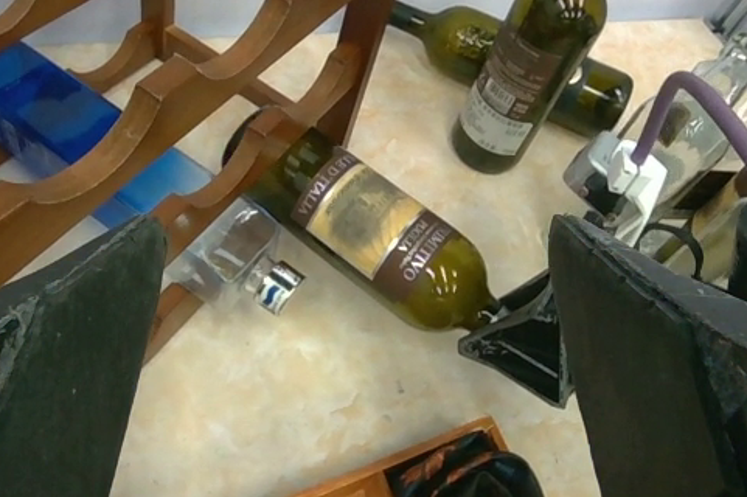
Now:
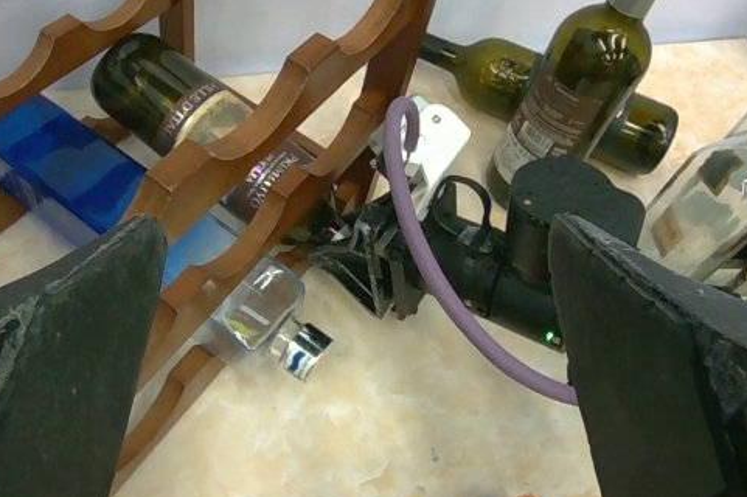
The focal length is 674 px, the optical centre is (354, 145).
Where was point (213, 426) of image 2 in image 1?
[189, 359]
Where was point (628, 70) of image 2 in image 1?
[585, 28]
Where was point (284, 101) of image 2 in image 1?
[266, 33]
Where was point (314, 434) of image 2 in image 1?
[286, 367]
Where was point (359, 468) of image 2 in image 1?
[329, 398]
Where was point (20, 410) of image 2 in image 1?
on the gripper
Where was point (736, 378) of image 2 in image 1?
on the gripper
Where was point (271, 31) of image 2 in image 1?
out of view
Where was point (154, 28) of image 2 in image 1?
out of view
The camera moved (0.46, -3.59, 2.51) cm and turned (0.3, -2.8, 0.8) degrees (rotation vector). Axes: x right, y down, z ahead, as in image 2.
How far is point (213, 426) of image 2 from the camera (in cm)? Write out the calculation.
Match in image 1: (189, 359)
Lens distortion: small
Corrected for the turn = (189, 359) rotated by (-0.3, 2.8, -0.8) degrees = (226, 363)
Shift in y = 363 − 426 = -63 px
Pixels from centre = 363 − 145 = 218 px
Depth = (focal length × move down − pixels from centre × move ahead) ÷ shift = (674 × (-3.59) − 218 × 2.51) ÷ (-63) = (-2419.66 − 547.18) ÷ (-63) = -2966.84 ÷ (-63) = 47.1 cm
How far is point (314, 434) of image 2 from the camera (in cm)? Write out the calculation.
Match in image 1: (286, 367)
Lens distortion: small
Corrected for the turn = (286, 367) rotated by (-0.3, 2.8, -0.8) degrees = (322, 371)
Shift in y = 371 − 434 = -63 px
Pixels from centre = 371 − 145 = 226 px
Depth = (focal length × move down − pixels from centre × move ahead) ÷ shift = (674 × (-3.59) − 226 × 2.51) ÷ (-63) = (-2419.66 − 567.26) ÷ (-63) = -2986.92 ÷ (-63) = 47.4 cm
